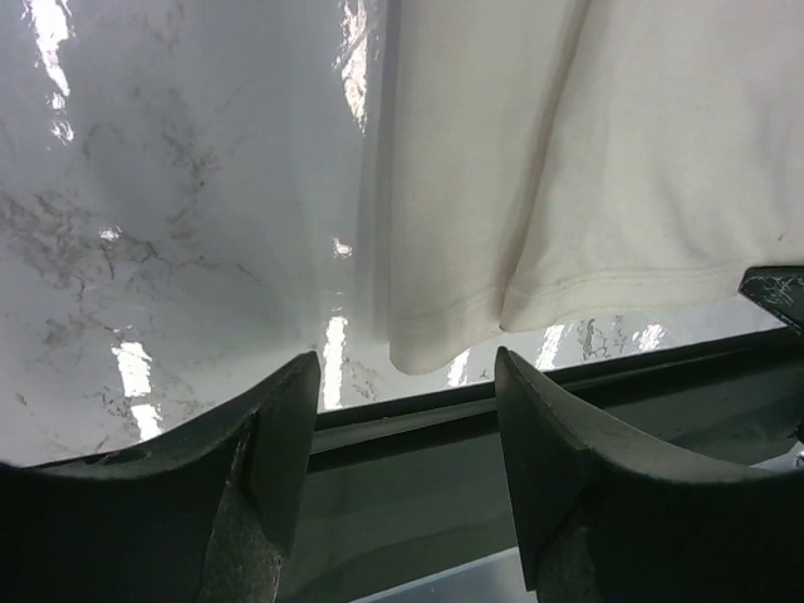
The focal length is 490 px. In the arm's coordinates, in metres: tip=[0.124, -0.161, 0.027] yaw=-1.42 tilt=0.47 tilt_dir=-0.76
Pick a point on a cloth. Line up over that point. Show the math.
Cloth: pixel (598, 153)
Where the gripper would land: (384, 333)
Error right in the image ≈ 0.074 m
Error up in the image ≈ 0.050 m
Image right, in the arm's axes = (cos(yaw), sin(yaw)) = (cos(-1.42), sin(-1.42)) = (0.150, -0.989)
Image up, in the arm's axes = (-sin(yaw), cos(yaw)) = (0.989, 0.150)
Move = error right × image right + error up × image up = 0.074 × (0.150, -0.989) + 0.050 × (0.989, 0.150) = (0.061, -0.066) m
Goal = tip + move = (0.124, -0.161) + (0.061, -0.066) = (0.185, -0.227) m
Distance to move = √(0.061² + (-0.066)²) = 0.090 m
Lined up before moving (within 0.02 m)? 0.090 ≥ 0.02, so no
